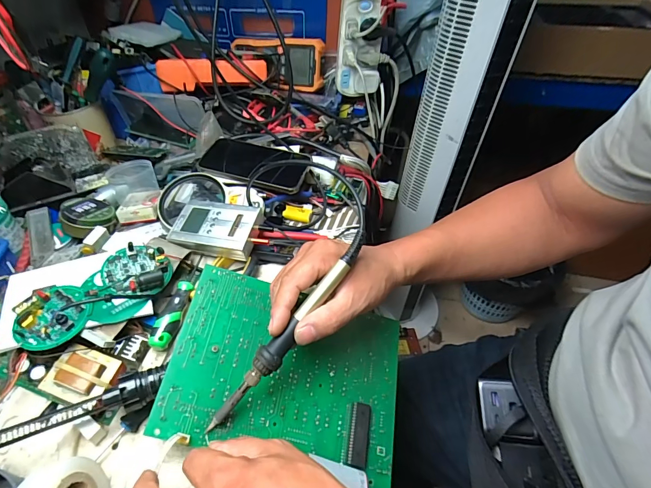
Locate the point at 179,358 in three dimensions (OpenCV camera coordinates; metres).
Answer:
(-0.132, 0.102, 0.317)

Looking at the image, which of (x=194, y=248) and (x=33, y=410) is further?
(x=194, y=248)

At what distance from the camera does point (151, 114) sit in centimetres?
59.6

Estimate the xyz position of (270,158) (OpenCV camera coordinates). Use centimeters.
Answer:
(-8.9, -13.5, 56.9)

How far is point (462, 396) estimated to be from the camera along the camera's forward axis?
48.9 cm

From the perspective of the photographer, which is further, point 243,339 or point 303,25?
point 303,25

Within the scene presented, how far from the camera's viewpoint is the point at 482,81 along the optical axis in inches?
24.84

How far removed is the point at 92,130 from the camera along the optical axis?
56.5 cm

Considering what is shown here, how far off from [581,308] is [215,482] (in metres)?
0.370

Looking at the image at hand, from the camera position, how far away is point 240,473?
219 mm

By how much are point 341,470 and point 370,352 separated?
116mm

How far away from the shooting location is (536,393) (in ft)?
1.137

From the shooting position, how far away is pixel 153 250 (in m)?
0.397

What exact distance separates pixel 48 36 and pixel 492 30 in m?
0.731

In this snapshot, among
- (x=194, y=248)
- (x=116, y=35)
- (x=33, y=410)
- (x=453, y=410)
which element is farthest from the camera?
(x=116, y=35)

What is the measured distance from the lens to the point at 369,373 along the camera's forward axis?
0.373m

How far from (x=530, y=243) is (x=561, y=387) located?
0.137m

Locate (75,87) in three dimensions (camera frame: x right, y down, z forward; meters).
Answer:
(-0.394, -0.246, 0.539)

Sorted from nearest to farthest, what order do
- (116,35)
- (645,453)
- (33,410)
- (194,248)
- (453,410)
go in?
(645,453) → (33,410) → (194,248) → (453,410) → (116,35)

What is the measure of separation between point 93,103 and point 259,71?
265 mm

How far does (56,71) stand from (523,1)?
714 millimetres

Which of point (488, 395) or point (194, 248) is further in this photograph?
point (194, 248)

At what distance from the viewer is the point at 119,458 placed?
12.00 inches
